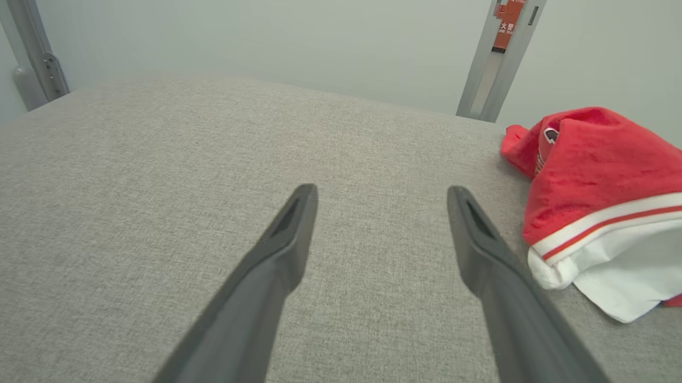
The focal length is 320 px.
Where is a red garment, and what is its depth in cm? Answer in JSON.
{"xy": [619, 195], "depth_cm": 20.8}
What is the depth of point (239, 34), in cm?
68.6
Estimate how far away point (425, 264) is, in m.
0.22
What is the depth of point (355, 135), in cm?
34.2
